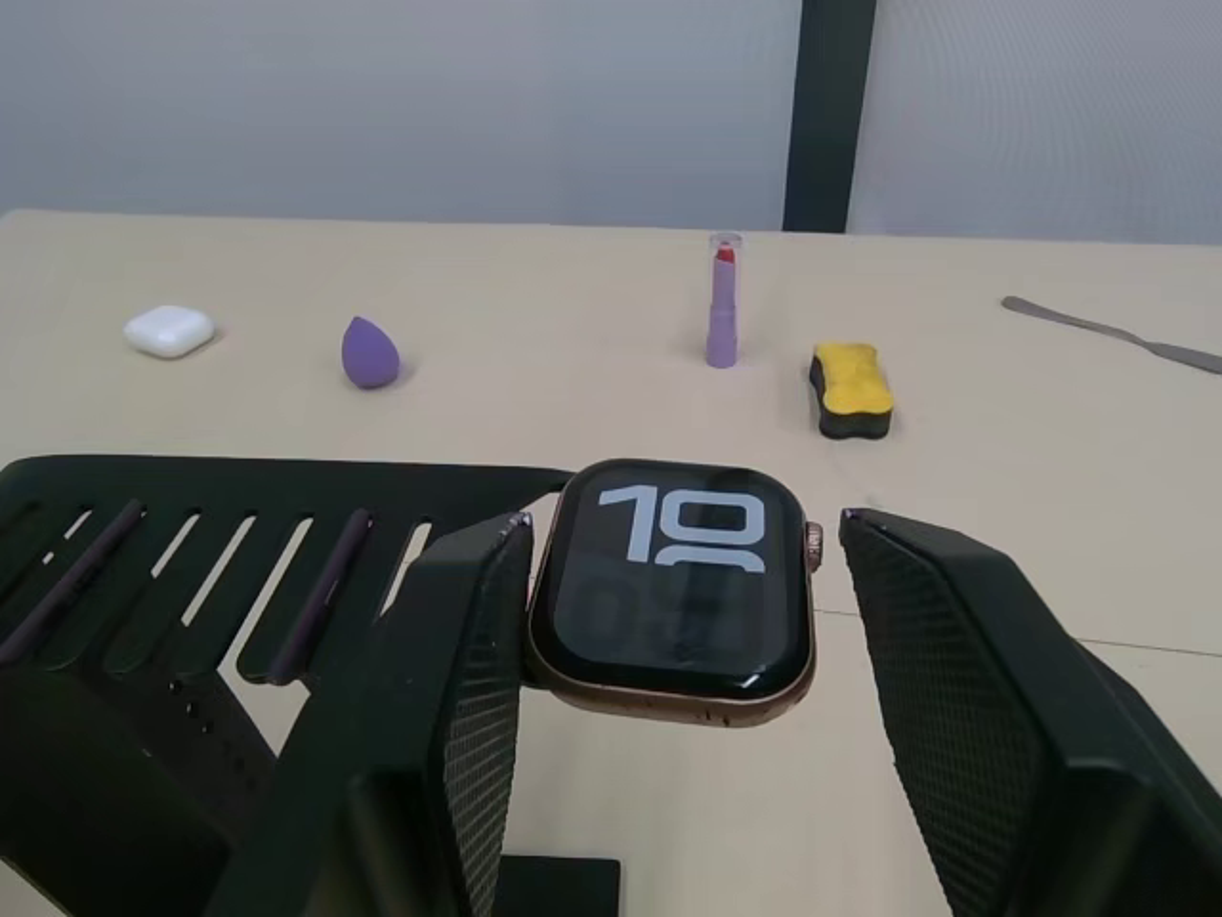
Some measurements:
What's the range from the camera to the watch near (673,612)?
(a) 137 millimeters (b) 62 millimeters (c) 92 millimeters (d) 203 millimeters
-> c
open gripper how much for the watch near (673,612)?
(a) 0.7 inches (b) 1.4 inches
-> b
